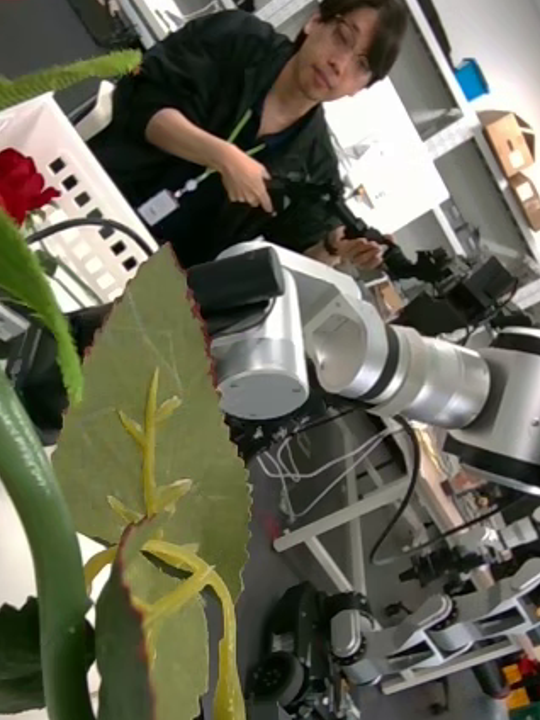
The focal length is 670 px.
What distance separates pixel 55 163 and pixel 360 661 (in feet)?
7.104

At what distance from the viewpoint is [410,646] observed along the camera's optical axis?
2.320 meters

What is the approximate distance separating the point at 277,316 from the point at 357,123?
8.860ft

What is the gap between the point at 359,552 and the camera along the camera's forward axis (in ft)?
11.178

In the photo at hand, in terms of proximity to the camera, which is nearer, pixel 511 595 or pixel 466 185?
pixel 511 595

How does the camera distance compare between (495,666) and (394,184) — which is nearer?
(394,184)

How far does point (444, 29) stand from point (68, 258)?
4490mm

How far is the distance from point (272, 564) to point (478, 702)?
267.0cm

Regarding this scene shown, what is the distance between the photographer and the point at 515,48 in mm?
4683

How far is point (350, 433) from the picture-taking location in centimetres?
450.2

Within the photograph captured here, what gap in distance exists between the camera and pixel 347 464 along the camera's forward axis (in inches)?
160.26

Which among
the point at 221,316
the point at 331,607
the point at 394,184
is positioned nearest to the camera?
the point at 221,316

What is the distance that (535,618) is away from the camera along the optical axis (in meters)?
2.195

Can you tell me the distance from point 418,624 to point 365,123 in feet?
6.636

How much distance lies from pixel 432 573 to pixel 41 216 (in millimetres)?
1841

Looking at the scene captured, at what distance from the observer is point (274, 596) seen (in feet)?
8.798

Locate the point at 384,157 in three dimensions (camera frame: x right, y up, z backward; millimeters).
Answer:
(494, 883, -2988)

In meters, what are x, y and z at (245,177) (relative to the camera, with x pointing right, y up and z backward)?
(-0.050, 0.357, -1.321)

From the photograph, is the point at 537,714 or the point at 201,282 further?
the point at 537,714

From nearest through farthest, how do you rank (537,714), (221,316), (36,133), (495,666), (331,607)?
1. (221,316)
2. (36,133)
3. (331,607)
4. (495,666)
5. (537,714)

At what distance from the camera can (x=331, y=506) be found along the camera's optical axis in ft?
12.111

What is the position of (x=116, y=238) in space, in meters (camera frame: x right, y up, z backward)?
(-0.202, 0.159, -0.869)

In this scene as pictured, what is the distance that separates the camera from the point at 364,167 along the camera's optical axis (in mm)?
2997
